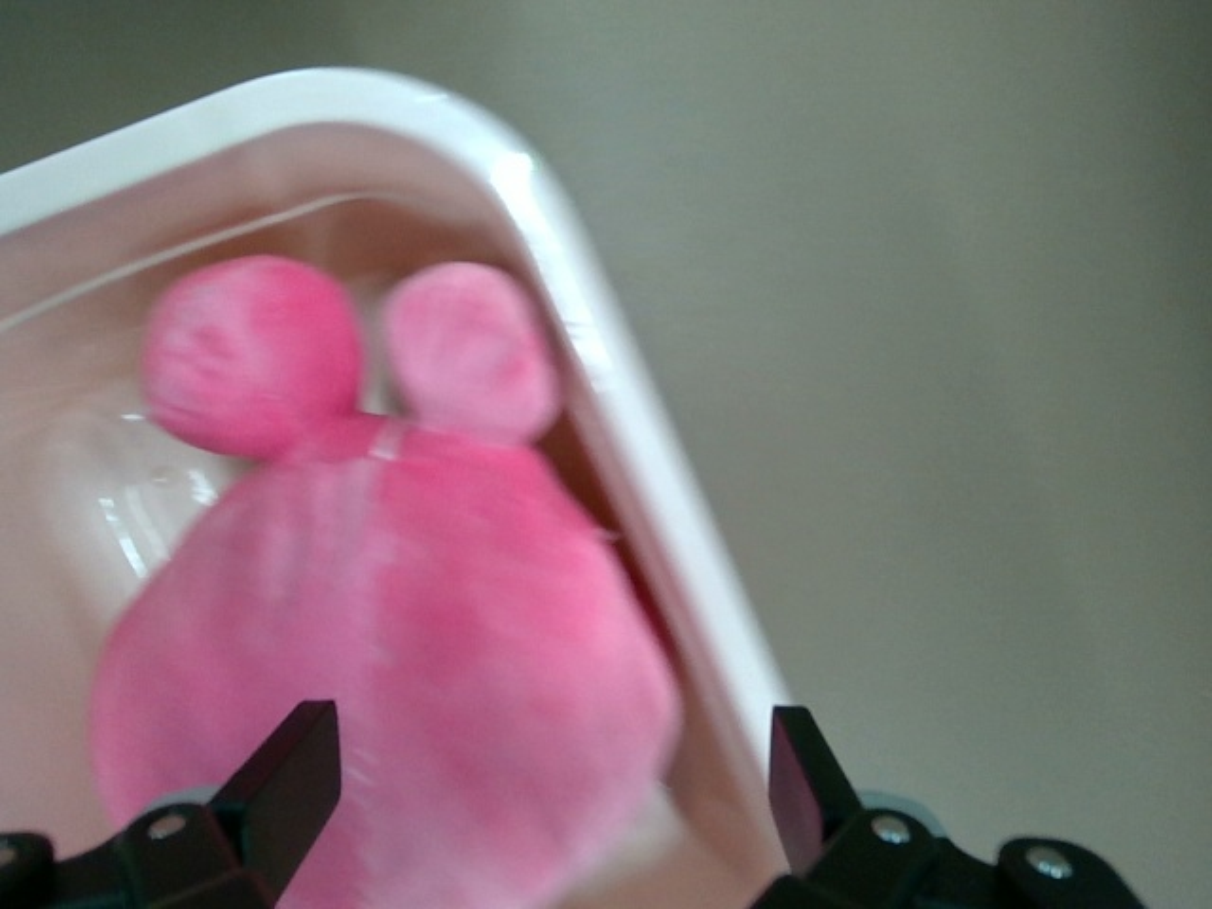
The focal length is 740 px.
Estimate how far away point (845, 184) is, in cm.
33.5
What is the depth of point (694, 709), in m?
0.31
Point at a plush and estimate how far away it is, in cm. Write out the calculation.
Location: (402, 569)
Opposite edges: (153, 577), (634, 595)
Size in the image = √((634 - 153)² + (595 - 577)²) = 481 px
Real size ≈ 13.5 cm
Distance = focal length × real size / size in the image = 740 × 13.5 / 481 = 20.8 cm
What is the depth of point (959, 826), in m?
0.37
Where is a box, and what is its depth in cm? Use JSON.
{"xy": [372, 178], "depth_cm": 21.8}
